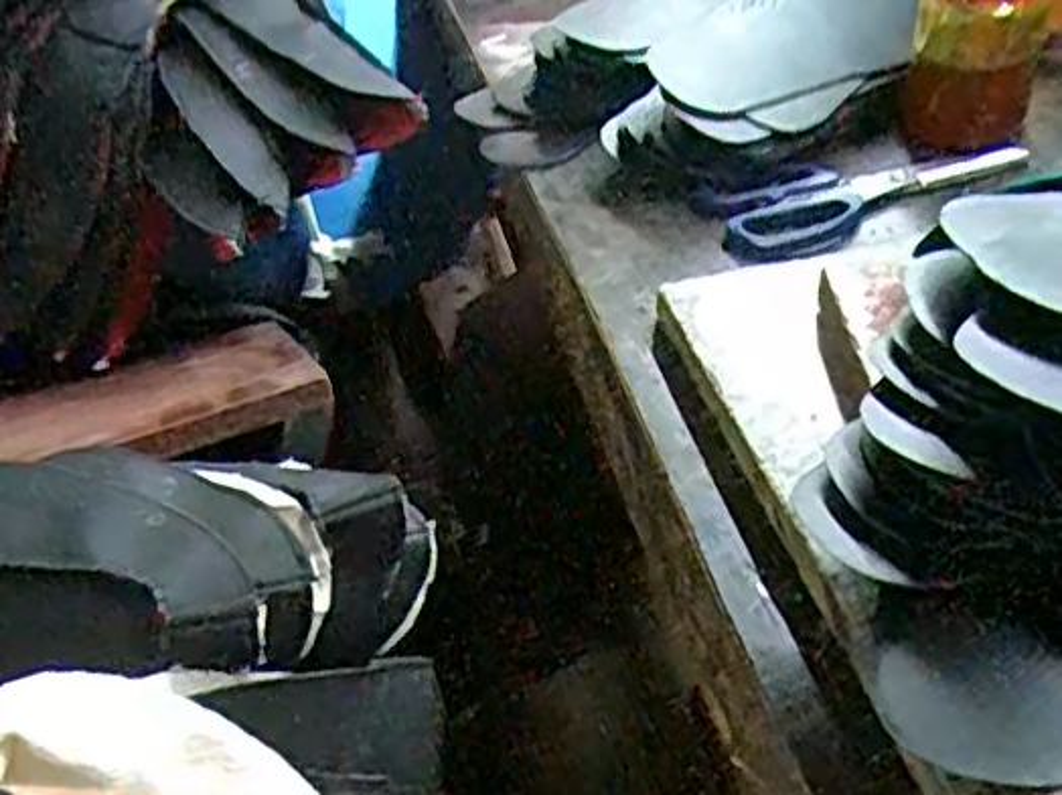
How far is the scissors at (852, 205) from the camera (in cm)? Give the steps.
Edges: (725, 251), (1029, 154)
Actual span parallel to the image plane ≈ 17.9 cm
Span in pixels = √((1029 - 725)² + (251 - 154)²) = 319 px
Focal length ≈ 1130 px
Distance = focal length × actual span / span in pixels = 1130 × 17.9 / 319 = 63.4 cm
